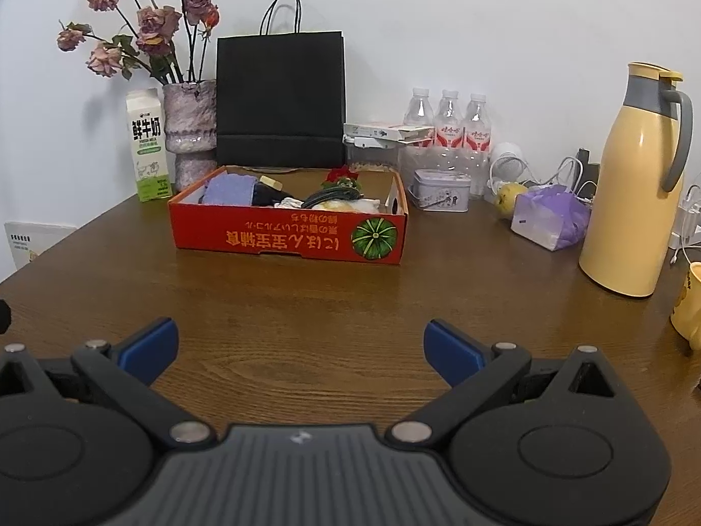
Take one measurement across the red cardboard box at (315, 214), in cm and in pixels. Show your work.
True size: about 32.2 cm
Opposite edges: (169, 210), (407, 218)
Apparent size = sqrt((407 - 169)^2 + (218 - 210)^2) = 238 px
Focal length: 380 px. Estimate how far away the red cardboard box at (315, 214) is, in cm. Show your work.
Distance = focal length * true size / apparent size = 380 * 32.2 / 238 = 51.4 cm
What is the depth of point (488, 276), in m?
0.448
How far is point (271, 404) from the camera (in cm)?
27.5
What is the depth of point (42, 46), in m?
0.816
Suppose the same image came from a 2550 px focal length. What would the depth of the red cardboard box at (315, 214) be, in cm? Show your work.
Distance = focal length * true size / apparent size = 2550 * 32.2 / 238 = 345.0 cm
